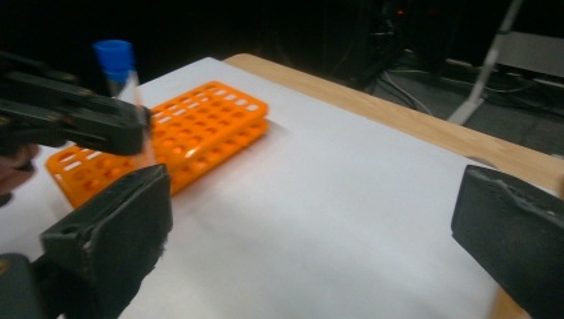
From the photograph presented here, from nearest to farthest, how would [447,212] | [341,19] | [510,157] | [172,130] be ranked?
1. [447,212]
2. [172,130]
3. [510,157]
4. [341,19]

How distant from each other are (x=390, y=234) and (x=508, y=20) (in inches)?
57.89

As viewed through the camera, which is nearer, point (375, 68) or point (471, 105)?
point (471, 105)

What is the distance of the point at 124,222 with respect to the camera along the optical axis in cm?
6.5

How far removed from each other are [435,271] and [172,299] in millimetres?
229

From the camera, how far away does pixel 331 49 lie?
1.549 metres

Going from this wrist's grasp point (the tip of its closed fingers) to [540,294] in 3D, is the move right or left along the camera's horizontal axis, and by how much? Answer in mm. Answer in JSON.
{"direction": "right", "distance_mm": 47}

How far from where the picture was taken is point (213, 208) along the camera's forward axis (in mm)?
318

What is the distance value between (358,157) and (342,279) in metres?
0.165

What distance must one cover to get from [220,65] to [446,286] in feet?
1.775

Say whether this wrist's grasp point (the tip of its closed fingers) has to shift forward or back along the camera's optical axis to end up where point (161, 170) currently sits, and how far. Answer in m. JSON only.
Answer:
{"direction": "back", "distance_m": 0.032}

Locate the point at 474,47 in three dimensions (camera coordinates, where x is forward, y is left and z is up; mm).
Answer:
(1808, -1216, 706)

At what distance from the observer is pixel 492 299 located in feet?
0.758

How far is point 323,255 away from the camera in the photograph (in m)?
0.268

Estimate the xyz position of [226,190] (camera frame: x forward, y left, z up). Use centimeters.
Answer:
(33.7, 6.3, -3.7)

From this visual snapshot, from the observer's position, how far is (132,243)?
0.067m

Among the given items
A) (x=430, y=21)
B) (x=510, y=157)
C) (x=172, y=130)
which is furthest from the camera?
(x=430, y=21)

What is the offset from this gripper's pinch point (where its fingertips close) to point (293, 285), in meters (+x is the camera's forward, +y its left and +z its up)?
(0.137, -0.002, -0.103)

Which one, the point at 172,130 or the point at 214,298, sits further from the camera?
the point at 172,130

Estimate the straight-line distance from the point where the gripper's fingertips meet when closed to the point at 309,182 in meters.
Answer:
0.229

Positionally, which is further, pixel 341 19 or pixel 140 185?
pixel 341 19

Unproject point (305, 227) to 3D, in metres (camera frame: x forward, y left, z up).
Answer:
(0.293, -0.024, -0.070)

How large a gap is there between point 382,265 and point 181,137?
0.255m

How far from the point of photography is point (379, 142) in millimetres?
386

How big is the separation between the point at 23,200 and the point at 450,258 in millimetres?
467

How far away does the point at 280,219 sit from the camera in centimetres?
30.2

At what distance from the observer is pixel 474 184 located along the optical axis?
7.8 centimetres
